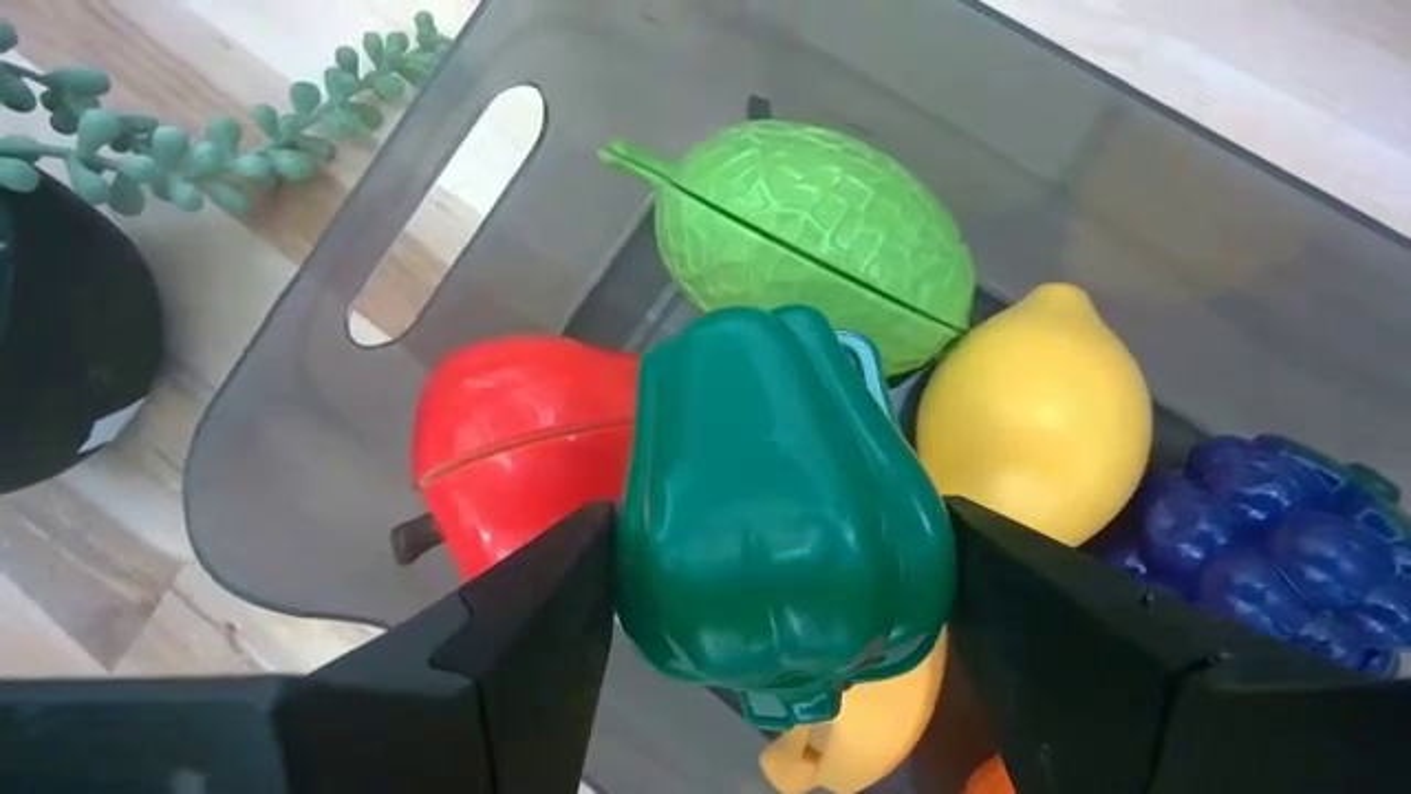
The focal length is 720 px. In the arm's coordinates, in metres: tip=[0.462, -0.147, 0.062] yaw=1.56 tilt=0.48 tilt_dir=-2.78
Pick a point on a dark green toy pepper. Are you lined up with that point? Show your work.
Dark green toy pepper: pixel (785, 543)
Going straight down, the gripper lands at: (777, 524)
Gap right in the image: about 0.003 m
Gap up in the image: about 0.000 m
Image right, in the arm's axes = (cos(yaw), sin(yaw)) = (cos(1.56), sin(1.56)) = (0.011, 1.000)
Image up, in the arm's axes = (-sin(yaw), cos(yaw)) = (-1.000, 0.011)
Move = gap right * image right + gap up * image up = 0.003 * (0.011, 1.000) + 0.000 * (-1.000, 0.011) = (0.000, 0.003) m
Goal = tip + move = (0.462, -0.147) + (0.000, 0.003) = (0.462, -0.144) m
Length of the move = sqrt(0.000^2 + 0.003^2) = 0.003 m
Lined up (within 0.02 m)? 0.003 < 0.02, so yes
